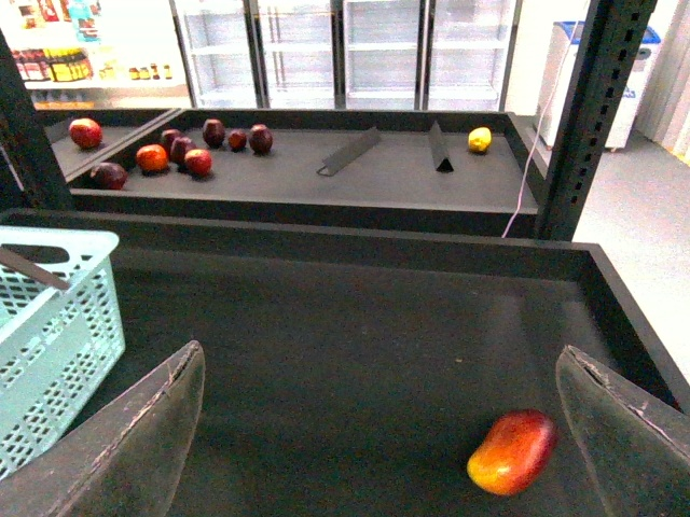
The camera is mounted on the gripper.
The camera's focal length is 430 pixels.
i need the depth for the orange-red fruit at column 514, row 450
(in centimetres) about 44.6 centimetres
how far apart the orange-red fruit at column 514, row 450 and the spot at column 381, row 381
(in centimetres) about 19.9 centimetres
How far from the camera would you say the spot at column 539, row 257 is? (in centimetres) about 76.9 centimetres
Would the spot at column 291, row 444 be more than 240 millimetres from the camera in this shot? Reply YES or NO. YES
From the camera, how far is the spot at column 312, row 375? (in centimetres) about 60.8 centimetres
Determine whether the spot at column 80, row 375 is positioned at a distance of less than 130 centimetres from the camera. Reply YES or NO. YES
